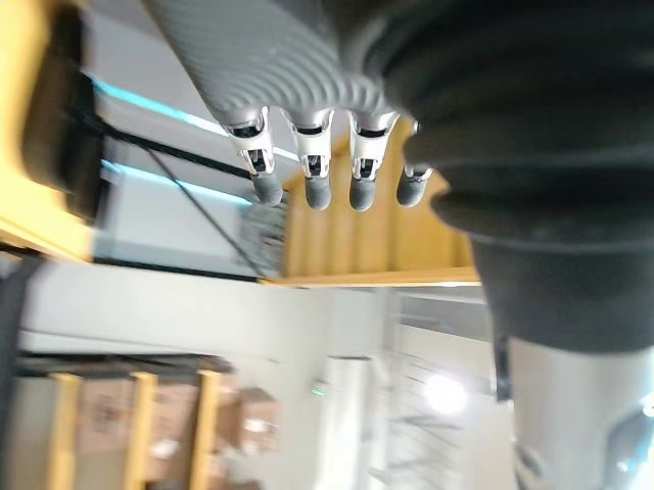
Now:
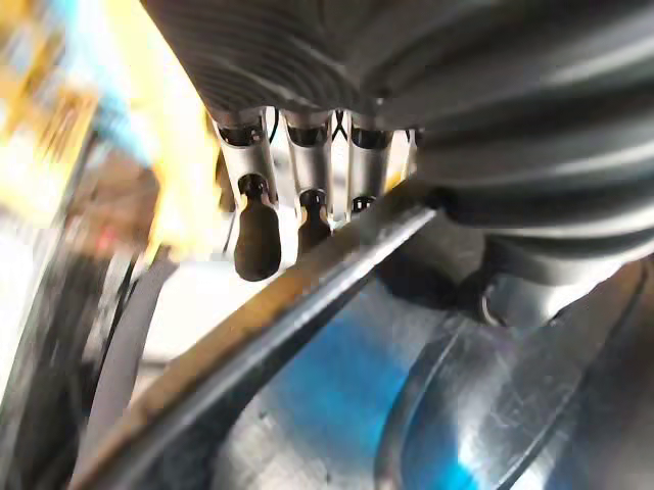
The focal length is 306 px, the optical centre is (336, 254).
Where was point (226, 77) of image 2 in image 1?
moved
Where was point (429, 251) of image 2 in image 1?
moved
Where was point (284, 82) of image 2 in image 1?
moved
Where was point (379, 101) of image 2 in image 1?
moved
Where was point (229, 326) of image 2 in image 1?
moved
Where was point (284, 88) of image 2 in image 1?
moved
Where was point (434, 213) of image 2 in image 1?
moved
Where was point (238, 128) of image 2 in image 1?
on the gripper
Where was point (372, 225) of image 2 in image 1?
moved
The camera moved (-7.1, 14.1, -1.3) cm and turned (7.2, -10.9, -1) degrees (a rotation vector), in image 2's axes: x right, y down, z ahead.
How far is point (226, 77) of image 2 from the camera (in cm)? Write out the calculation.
Same point in image 1: it moved, so can't triangulate
Estimated depth ~ 8.2 cm
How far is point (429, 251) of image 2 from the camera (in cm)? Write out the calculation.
Same point in image 1: it moved, so can't triangulate
Estimated depth ~ 8.2 cm
